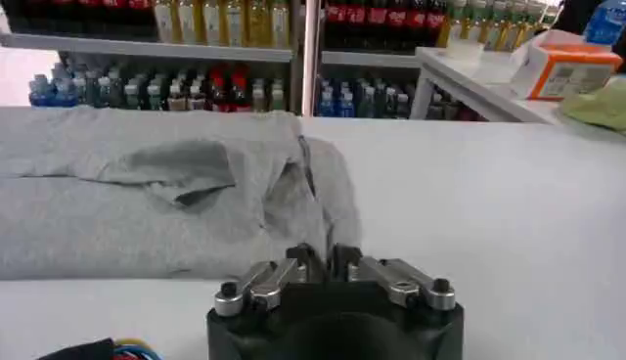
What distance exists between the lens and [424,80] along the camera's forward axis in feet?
3.345

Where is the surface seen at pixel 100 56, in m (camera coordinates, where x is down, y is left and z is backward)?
(-0.493, 0.824, -1.218)

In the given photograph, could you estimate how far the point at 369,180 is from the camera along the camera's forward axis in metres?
0.327

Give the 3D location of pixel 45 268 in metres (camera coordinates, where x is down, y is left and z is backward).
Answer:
(0.053, 0.175, -0.207)

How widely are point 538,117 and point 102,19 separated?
3.981 ft

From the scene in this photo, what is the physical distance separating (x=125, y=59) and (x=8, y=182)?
46.04 inches

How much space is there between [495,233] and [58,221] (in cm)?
35.1

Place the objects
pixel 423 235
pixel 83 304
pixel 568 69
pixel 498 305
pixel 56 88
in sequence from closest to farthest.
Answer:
pixel 83 304 → pixel 498 305 → pixel 423 235 → pixel 568 69 → pixel 56 88

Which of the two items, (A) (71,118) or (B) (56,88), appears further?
(B) (56,88)

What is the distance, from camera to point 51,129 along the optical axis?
1.173 ft

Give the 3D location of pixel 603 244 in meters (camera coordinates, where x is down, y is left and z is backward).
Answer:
(0.050, -0.246, -0.275)

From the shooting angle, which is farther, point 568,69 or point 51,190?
point 568,69

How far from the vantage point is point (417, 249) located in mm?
250

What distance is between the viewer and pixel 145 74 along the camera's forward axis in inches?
47.90

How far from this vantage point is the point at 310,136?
1.317 feet

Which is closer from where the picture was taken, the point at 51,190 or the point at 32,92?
the point at 51,190

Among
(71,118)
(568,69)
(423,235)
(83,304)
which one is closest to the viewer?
(83,304)

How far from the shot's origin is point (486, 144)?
0.426 m

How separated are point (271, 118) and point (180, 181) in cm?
17.1

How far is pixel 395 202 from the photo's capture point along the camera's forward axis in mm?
300

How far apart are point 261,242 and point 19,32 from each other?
125.4cm

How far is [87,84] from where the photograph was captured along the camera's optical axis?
3.512 feet

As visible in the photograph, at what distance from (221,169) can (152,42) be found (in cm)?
96.1
